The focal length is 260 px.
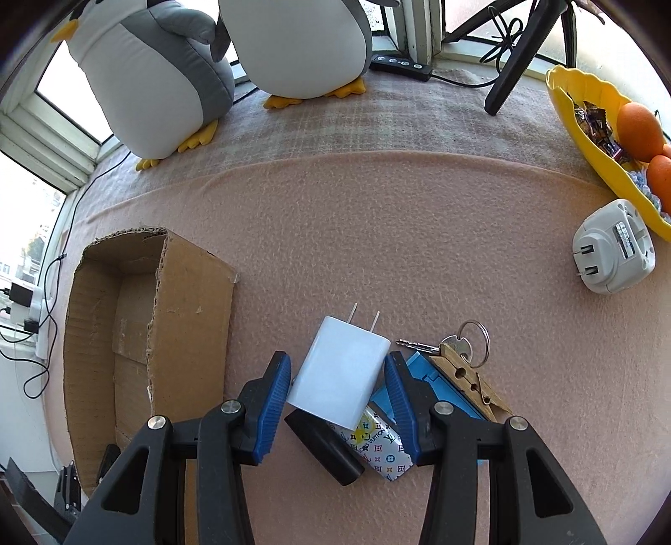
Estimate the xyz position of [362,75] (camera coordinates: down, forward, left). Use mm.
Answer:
(-209, 185, -24)

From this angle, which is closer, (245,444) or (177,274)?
(245,444)

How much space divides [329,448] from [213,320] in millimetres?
96

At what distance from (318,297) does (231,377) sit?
0.256 ft

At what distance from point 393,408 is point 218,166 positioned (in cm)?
24.2

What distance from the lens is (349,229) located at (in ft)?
0.516

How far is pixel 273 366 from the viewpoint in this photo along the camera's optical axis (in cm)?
10.2

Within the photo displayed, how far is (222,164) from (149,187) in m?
0.126

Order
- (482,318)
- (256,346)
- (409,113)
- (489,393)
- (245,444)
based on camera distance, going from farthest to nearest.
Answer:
(409,113) → (256,346) → (482,318) → (489,393) → (245,444)

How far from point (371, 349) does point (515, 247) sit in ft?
0.358

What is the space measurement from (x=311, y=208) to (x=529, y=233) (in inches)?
5.81

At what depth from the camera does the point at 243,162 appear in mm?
200

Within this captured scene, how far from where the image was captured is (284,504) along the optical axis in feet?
0.404

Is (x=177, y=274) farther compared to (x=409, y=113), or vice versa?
(x=409, y=113)

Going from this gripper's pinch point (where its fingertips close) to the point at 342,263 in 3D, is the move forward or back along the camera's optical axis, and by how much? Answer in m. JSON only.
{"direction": "forward", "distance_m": 0.024}

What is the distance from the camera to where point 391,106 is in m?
0.182

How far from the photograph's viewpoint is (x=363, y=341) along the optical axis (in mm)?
116

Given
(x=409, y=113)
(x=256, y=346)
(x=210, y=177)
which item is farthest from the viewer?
(x=210, y=177)

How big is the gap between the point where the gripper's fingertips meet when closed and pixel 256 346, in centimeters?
5.6

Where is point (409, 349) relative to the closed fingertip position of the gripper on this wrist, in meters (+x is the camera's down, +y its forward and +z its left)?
(-0.005, 0.003, -0.038)

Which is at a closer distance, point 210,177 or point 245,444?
point 245,444

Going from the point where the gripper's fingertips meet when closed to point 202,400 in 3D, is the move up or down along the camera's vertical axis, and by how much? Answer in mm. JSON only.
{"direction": "down", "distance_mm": 25}

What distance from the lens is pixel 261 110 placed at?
22.0 cm

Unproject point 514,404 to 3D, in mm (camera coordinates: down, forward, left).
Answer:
(64, 111, -100)

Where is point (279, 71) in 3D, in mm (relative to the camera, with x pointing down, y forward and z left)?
(-195, 164, 52)

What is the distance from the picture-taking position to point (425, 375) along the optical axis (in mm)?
125

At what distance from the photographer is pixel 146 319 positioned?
174mm
